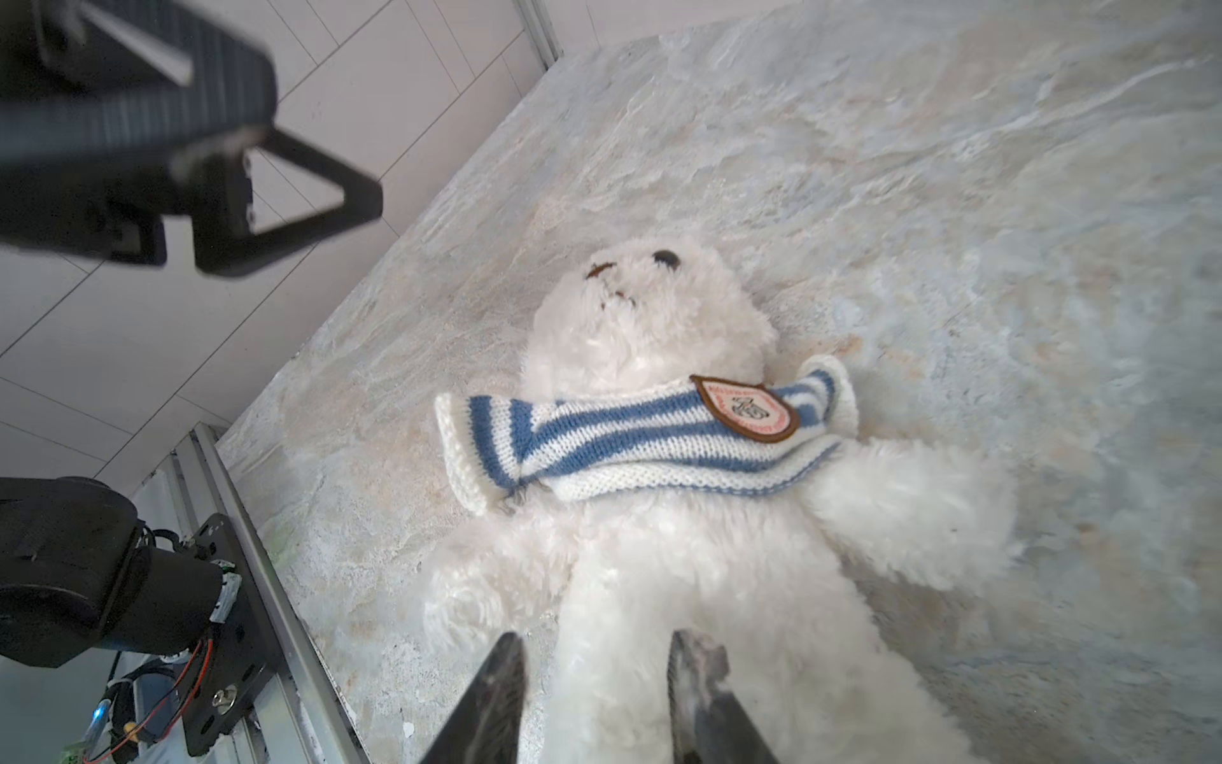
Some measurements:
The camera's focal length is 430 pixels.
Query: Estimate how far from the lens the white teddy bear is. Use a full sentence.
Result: The white teddy bear lies at roughly 14.3 centimeters from the camera.
